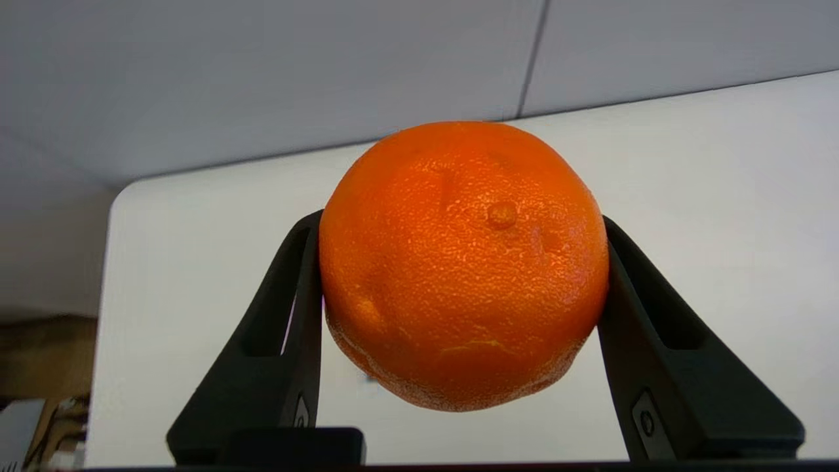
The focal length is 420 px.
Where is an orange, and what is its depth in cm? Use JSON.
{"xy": [464, 253], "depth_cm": 8.1}
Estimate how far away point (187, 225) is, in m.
0.39
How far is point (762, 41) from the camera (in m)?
0.34
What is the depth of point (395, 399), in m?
0.33
